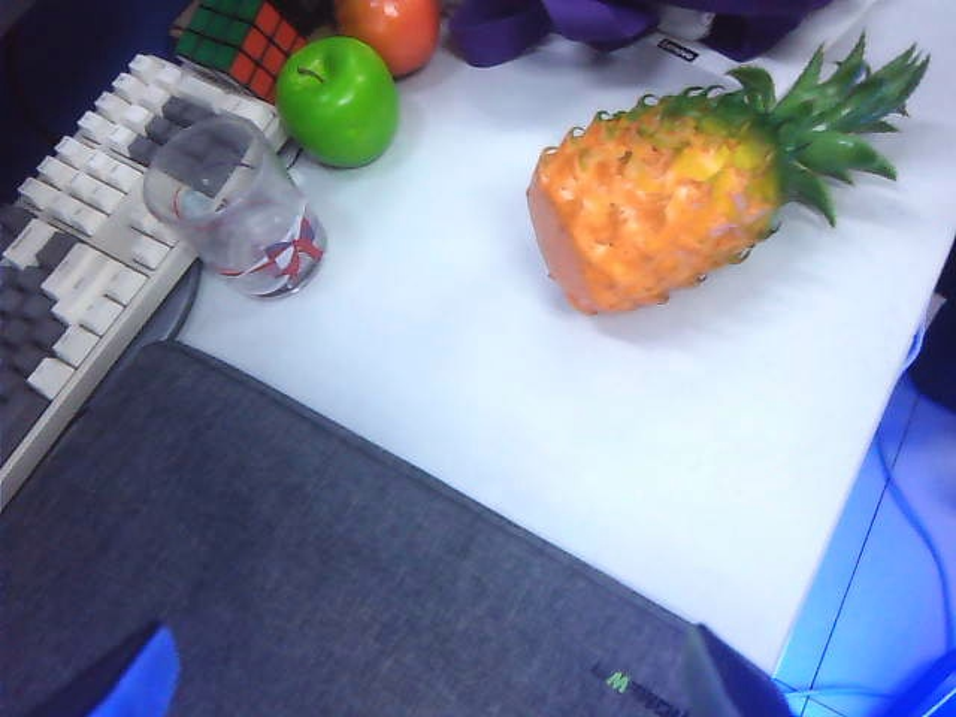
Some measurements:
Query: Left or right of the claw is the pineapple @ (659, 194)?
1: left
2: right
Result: 2
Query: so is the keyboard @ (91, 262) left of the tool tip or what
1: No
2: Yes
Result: 2
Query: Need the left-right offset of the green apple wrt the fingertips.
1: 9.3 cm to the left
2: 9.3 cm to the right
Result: 1
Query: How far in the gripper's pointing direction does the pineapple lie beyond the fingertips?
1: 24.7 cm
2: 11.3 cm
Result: 1
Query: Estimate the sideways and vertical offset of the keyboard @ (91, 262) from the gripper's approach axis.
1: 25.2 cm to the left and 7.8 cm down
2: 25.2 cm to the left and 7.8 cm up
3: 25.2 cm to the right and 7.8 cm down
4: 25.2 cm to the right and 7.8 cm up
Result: 1
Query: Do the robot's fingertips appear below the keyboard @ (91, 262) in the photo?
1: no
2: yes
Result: 2
